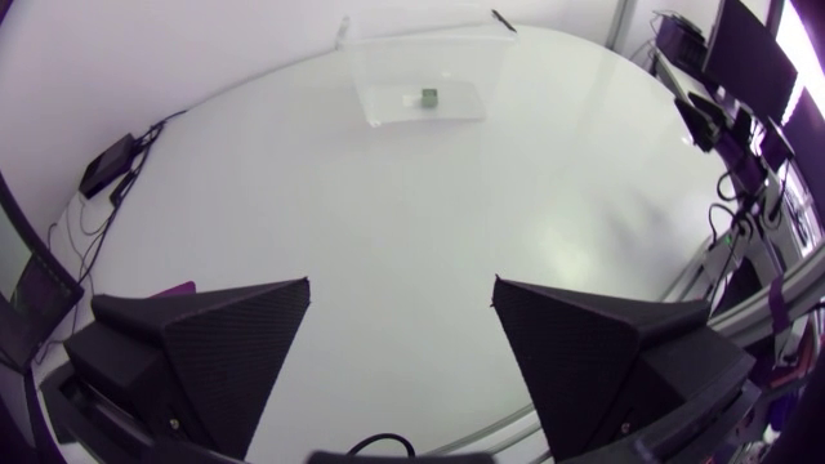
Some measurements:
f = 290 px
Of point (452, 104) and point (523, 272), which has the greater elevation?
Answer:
Point (452, 104).
